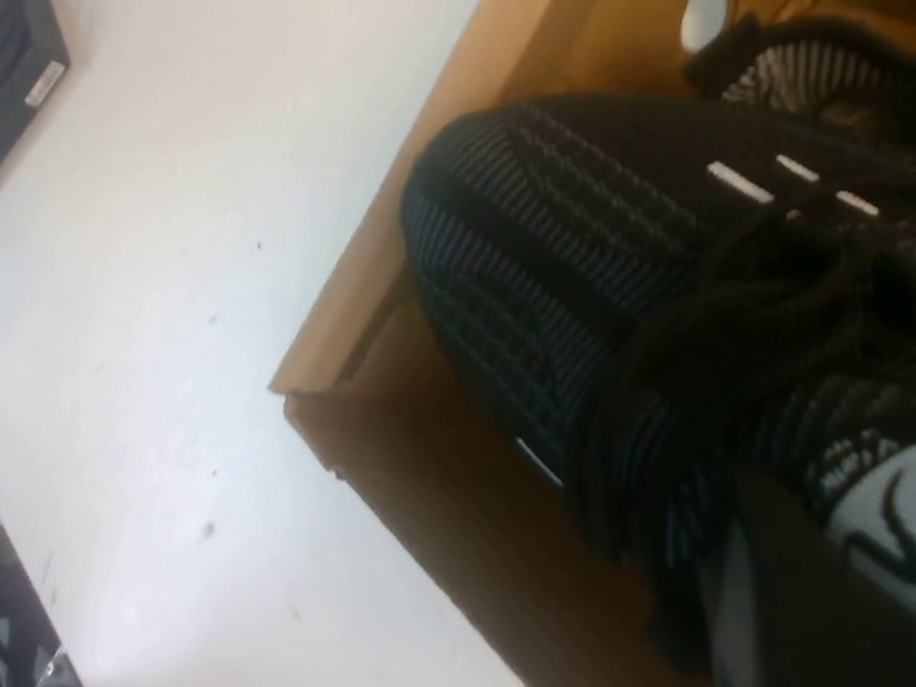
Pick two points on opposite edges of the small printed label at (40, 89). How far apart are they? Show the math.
True size: about 4.2 cm
Opposite edges: (30, 105), (59, 64)
Size in the image = sqrt((59 - 30)^2 + (105 - 64)^2) = 50 px
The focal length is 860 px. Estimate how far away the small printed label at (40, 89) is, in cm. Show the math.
Distance from the camera = focal length * true size / size in the image = 860 * 4.2 / 50 = 72.2 cm
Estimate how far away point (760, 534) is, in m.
0.098
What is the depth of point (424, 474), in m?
0.268
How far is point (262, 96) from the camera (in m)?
0.523
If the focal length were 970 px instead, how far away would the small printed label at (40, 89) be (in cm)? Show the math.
Distance from the camera = focal length * true size / size in the image = 970 * 4.2 / 50 = 81.5 cm
